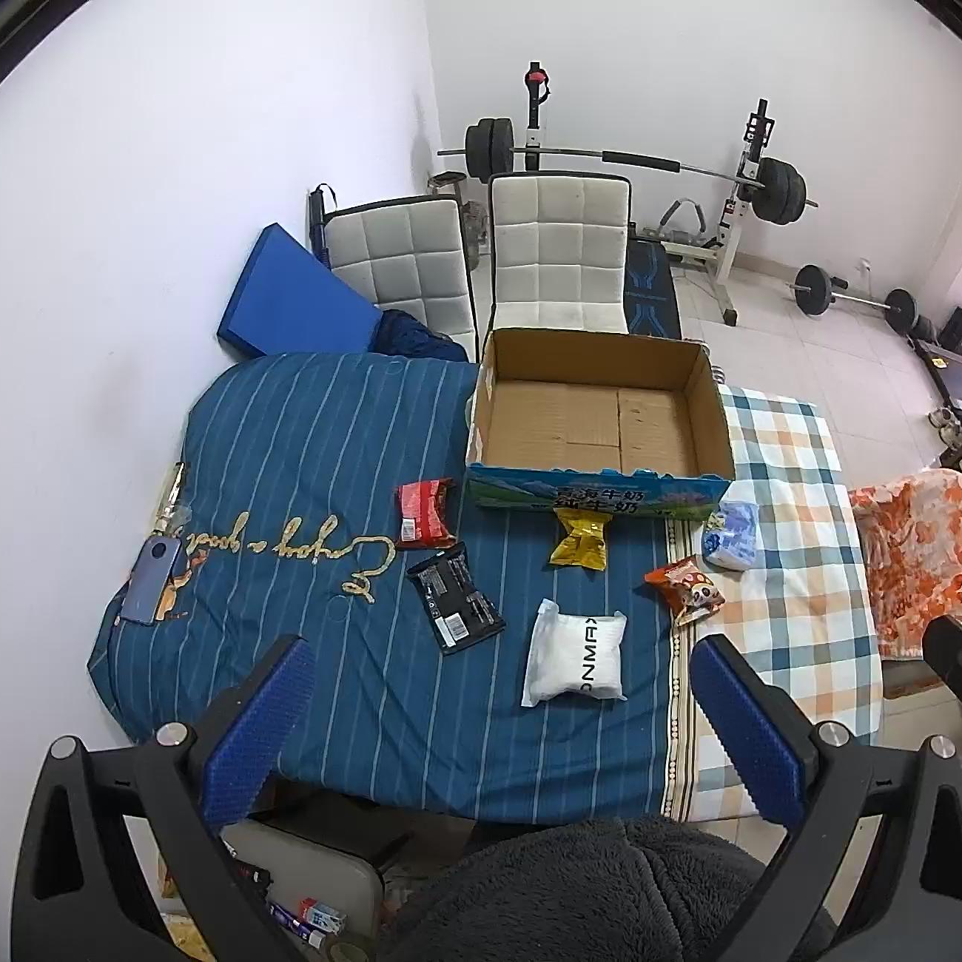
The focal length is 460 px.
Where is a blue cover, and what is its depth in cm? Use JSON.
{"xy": [322, 473], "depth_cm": 66.0}
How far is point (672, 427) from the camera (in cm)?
67.8
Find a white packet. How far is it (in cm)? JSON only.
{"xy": [576, 660], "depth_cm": 47.8}
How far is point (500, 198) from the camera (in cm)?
104.0
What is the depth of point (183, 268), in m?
0.588
